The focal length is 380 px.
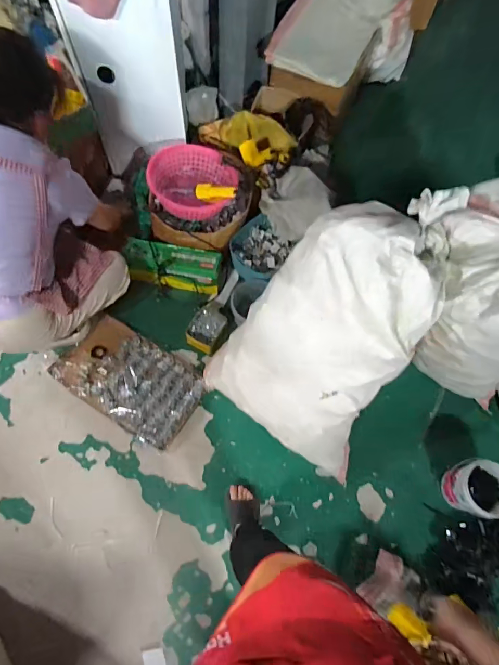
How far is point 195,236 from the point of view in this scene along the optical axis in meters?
1.45

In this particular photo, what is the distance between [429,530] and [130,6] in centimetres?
178.5

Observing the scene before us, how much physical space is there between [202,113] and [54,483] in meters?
1.58

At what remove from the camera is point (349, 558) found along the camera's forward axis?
1.20 metres

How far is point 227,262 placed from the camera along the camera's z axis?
1.54 meters

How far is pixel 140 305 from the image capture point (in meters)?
1.48

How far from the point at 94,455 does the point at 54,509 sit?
215mm

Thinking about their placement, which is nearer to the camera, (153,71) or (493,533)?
(493,533)

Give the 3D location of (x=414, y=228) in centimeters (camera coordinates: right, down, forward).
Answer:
(39.9, -24.5, 97.5)

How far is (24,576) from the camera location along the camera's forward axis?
44.27 inches

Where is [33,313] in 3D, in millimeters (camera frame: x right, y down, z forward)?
(-608, -48, 1070)

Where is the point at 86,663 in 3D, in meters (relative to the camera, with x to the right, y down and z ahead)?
(-0.491, 0.995, 1.024)

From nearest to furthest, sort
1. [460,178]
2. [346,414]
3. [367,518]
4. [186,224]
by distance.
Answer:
[346,414] < [367,518] < [186,224] < [460,178]

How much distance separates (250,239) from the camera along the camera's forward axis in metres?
1.57

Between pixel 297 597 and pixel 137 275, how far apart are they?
119.9 cm

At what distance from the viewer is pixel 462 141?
1962mm

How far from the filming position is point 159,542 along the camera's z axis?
1.19 meters

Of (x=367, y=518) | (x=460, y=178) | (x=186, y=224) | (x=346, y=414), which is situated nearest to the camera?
(x=346, y=414)

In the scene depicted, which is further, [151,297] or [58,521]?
[151,297]

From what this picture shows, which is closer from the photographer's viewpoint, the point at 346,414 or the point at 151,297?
the point at 346,414

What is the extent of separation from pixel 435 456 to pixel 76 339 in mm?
1452

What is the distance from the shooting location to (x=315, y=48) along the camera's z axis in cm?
168.1

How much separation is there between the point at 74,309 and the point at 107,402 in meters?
0.37
